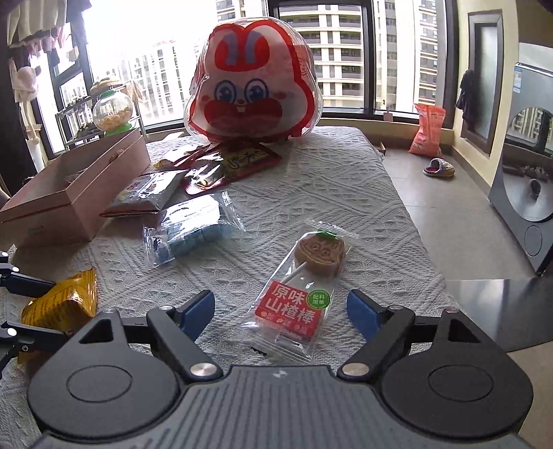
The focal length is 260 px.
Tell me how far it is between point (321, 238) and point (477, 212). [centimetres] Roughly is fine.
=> 135 cm
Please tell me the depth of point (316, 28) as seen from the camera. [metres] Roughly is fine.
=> 1.43 m
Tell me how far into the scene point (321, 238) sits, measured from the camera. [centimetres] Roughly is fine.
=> 19 cm
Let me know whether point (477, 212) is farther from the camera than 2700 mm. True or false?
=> false
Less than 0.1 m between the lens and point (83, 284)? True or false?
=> false
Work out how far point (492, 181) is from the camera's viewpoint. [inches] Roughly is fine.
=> 44 in
